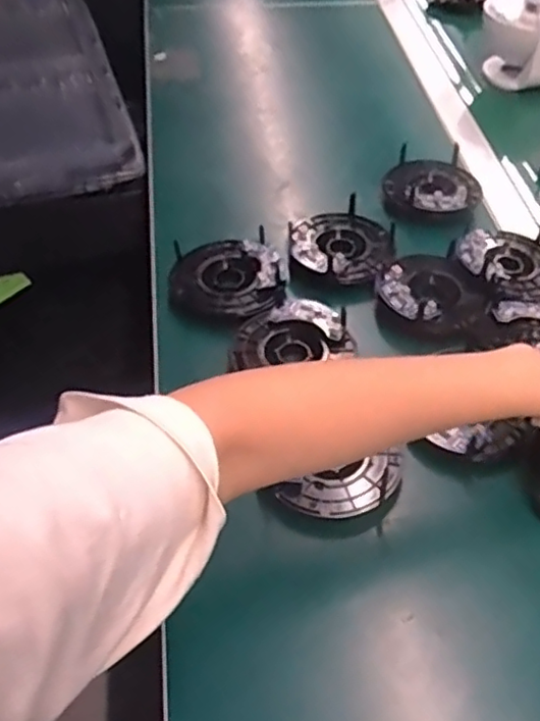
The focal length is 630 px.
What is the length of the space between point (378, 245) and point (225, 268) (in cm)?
14.8

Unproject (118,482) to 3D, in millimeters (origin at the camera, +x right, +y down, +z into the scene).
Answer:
(-59, 50, 255)

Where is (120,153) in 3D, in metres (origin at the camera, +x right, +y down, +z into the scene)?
(-0.180, -0.249, 0.873)

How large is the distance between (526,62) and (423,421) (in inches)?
27.92

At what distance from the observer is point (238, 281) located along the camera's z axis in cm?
59.8

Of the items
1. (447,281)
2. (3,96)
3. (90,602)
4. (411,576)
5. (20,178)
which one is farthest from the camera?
(3,96)

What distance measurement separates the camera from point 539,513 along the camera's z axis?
41.8 cm

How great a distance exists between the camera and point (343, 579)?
1.365 ft

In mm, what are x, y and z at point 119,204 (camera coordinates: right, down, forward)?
(-190, -194, 903)

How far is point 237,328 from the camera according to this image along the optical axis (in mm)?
557

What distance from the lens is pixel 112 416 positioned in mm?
283

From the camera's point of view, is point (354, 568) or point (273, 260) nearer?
point (354, 568)

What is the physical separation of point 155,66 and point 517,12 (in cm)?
47.7

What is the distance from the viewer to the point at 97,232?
3.089 feet

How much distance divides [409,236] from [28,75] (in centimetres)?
69.5

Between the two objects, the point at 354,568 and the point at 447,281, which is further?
the point at 447,281

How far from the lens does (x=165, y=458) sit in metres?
0.270

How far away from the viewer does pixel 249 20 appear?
3.610 ft

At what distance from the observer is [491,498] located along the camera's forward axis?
43.2 cm

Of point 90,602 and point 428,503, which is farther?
point 428,503

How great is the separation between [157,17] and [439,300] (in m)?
0.732

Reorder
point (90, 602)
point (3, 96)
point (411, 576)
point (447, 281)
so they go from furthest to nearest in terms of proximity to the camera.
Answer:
point (3, 96) > point (447, 281) > point (411, 576) > point (90, 602)

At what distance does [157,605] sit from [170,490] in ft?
0.237
